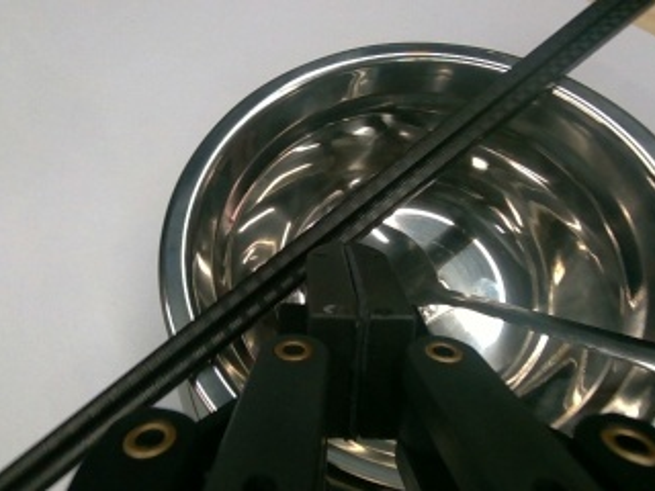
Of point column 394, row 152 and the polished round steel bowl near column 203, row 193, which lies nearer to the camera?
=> The polished round steel bowl near column 203, row 193.
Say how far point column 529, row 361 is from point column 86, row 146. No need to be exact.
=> ~20 cm.
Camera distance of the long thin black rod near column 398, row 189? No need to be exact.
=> ~11 cm.
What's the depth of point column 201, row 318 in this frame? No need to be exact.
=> ~9 cm.
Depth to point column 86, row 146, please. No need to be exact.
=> ~20 cm.
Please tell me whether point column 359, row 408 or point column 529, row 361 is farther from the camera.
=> Point column 529, row 361.
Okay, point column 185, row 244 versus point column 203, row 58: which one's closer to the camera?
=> Point column 185, row 244.
